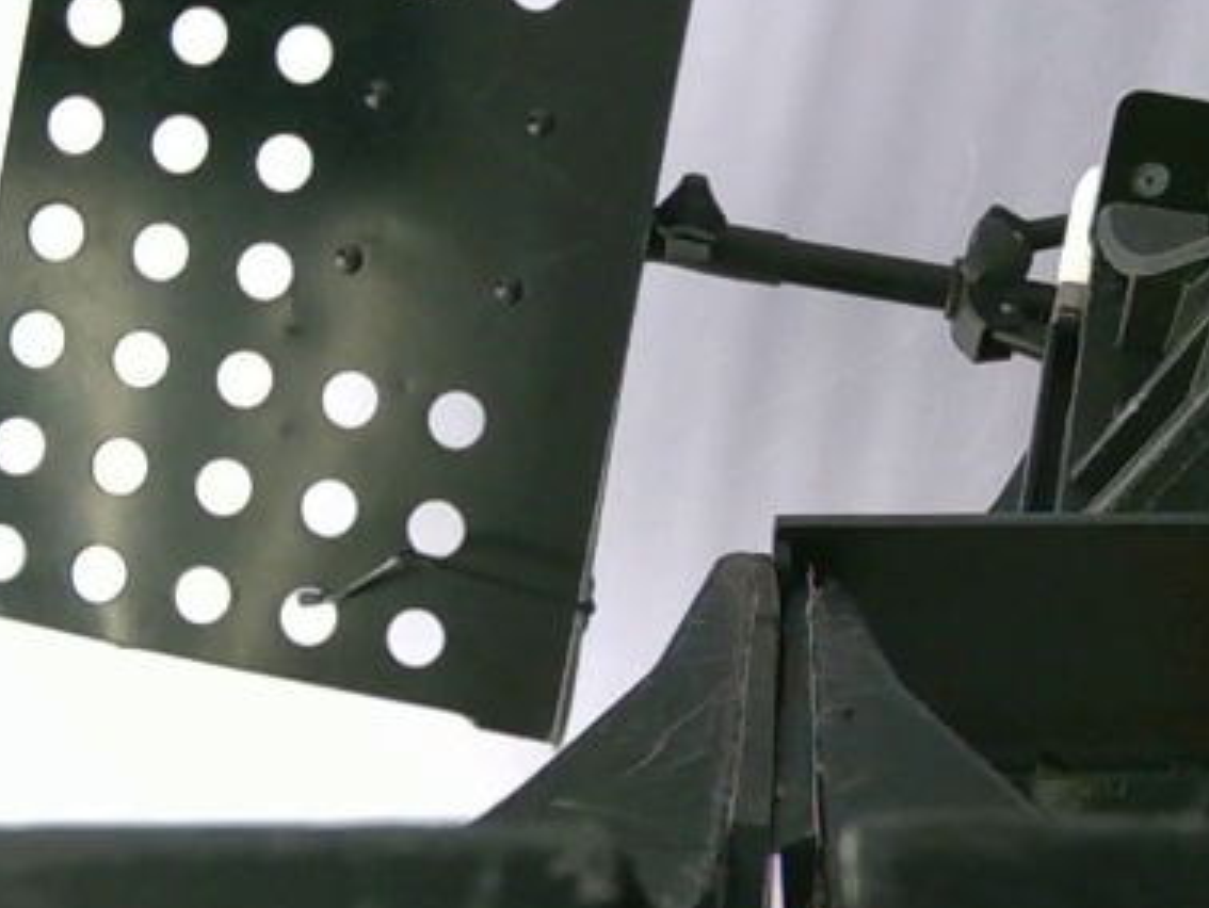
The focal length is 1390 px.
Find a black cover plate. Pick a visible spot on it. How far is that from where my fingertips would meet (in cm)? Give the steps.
Where the fingertips would meet: pixel (785, 605), depth ~ 14.9 cm
Black cover plate: pixel (481, 206), depth ~ 53.1 cm
Ahead = object depth - fingertip depth = 53.1 - 14.9 = 38.2 cm
Right of the fingertips ~ -12.5 cm
Down from the fingertips ~ -11.0 cm
Straight-line distance = sqrt(ahead**2 + right**2 + down**2) = sqrt(38.2**2 + (-12.5)**2 + (-11.0)**2) = 41.7 cm
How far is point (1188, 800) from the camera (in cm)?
15.4
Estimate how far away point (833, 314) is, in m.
0.80
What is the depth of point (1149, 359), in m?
0.27
